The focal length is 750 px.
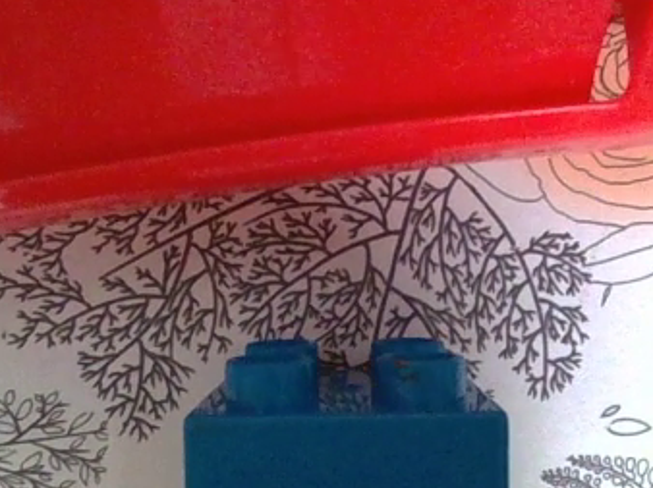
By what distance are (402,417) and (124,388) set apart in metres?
0.047

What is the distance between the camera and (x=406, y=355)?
0.079m

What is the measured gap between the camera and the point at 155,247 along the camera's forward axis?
0.340 feet

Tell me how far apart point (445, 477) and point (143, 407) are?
4.8 cm

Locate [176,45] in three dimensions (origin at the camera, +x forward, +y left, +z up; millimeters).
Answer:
(64, 13, 17)

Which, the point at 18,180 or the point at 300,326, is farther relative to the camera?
the point at 300,326

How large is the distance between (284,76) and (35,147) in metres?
0.023

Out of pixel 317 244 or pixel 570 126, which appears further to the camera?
pixel 317 244

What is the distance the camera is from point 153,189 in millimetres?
73

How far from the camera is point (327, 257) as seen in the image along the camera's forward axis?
10.4 centimetres

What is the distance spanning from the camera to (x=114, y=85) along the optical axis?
6.6 centimetres

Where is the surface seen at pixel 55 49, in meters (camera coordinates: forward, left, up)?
(0.063, 0.022, 0.016)

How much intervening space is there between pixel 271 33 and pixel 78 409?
63 mm

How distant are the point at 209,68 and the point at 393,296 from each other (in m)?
0.048

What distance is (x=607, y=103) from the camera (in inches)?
2.87

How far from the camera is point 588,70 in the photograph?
0.234ft

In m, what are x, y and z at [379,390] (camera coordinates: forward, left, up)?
(0.077, -0.005, -0.015)

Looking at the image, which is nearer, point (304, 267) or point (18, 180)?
point (18, 180)

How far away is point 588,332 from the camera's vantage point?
0.343 ft

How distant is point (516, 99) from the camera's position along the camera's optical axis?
0.072m

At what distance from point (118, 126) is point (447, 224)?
2.01 inches
